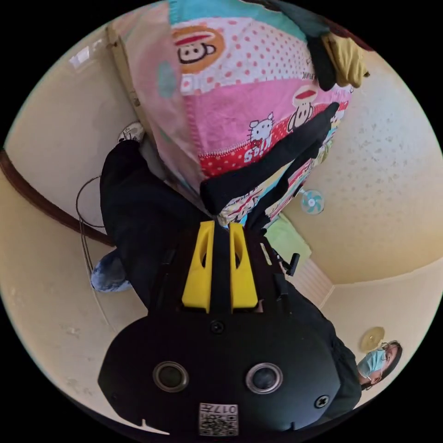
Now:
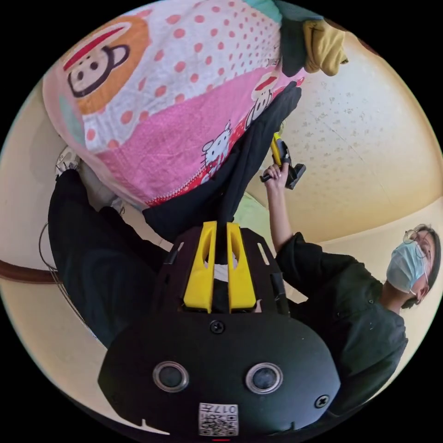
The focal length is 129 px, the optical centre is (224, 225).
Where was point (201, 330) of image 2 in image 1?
on the gripper
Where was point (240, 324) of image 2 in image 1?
on the gripper
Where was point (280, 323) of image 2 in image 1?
on the gripper
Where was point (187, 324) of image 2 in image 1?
on the gripper
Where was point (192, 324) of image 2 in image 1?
on the gripper
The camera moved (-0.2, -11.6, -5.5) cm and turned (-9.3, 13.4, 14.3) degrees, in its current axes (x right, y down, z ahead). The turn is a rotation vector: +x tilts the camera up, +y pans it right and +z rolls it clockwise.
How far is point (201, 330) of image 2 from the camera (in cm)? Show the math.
Match in image 1: it moves with the camera, so can't triangulate
Depth by eye: about 4.5 cm
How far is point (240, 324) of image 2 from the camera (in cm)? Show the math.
Match in image 1: it moves with the camera, so can't triangulate
Depth by eye: about 4.7 cm
